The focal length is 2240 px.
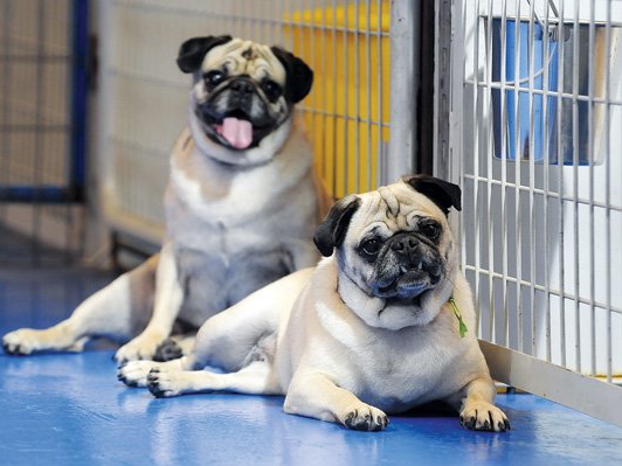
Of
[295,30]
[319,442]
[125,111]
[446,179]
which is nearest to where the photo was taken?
[319,442]

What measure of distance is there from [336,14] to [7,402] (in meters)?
1.62

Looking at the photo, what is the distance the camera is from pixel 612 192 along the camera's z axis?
4932mm

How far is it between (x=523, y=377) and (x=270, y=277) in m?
1.25

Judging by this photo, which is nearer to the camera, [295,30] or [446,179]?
[446,179]

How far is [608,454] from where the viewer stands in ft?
13.8

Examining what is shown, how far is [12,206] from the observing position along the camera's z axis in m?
9.40

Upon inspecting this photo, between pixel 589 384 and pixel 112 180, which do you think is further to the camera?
pixel 112 180

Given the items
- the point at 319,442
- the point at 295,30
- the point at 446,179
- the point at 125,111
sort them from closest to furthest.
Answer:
1. the point at 319,442
2. the point at 446,179
3. the point at 295,30
4. the point at 125,111

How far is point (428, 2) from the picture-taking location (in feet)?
17.0

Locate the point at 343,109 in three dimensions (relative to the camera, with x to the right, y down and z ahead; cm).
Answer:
(9, -33, 594)

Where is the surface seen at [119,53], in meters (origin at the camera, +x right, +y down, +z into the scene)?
(-0.69, -0.65, 8.05)

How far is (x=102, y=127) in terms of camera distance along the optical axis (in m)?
8.23

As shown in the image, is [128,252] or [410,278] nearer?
[410,278]

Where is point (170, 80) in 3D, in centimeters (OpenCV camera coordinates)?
(-47, -52, 754)

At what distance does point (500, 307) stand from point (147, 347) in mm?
1028

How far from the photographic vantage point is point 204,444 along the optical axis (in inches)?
168

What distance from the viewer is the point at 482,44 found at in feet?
16.2

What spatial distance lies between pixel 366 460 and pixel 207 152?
6.27 feet

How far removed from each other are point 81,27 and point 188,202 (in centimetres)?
278

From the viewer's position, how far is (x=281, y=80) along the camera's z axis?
568cm

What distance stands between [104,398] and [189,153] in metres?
1.19

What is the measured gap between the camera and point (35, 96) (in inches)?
393
